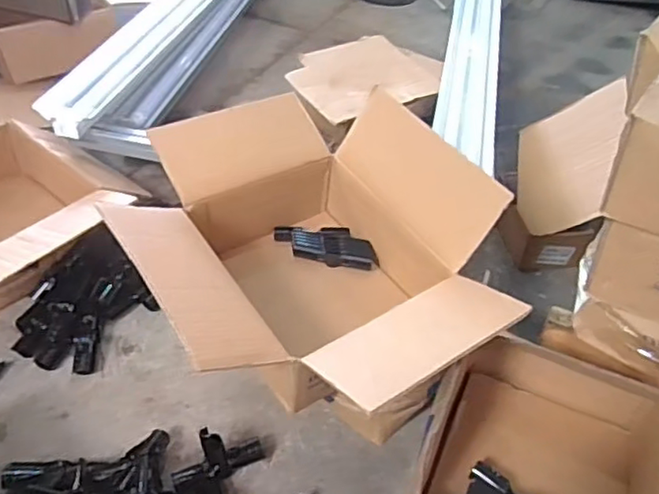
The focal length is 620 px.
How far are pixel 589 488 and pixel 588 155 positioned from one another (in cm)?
59.7

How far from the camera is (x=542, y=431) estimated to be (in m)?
0.944

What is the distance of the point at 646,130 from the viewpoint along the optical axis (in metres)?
0.655

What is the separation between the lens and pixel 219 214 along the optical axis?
955 mm

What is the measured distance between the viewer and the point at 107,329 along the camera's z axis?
42.82 inches

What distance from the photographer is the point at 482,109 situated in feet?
4.241

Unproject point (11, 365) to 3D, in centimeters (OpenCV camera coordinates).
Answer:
(-50.6, 18.9, 101.3)

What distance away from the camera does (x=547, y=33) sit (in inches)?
77.57

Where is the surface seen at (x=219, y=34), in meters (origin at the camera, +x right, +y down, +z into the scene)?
(-0.317, -0.616, 1.816)

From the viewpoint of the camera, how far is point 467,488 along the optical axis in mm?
847

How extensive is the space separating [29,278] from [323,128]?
65.4cm

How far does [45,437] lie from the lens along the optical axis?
0.935 m

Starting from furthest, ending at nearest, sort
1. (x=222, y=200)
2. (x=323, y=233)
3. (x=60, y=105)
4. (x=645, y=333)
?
(x=60, y=105) → (x=323, y=233) → (x=222, y=200) → (x=645, y=333)

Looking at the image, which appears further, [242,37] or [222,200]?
[242,37]

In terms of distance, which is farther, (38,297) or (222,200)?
(38,297)

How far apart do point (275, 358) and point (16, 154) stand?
2.876 feet

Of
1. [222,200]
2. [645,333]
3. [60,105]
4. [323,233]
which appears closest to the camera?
[645,333]

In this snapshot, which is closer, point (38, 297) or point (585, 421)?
point (585, 421)

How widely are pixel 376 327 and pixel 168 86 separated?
97.1 cm

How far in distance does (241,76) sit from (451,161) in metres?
0.996

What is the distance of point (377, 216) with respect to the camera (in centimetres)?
98.9

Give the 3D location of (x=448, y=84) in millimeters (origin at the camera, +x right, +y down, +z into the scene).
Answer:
(265, -363, 1372)

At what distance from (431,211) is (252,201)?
287 millimetres
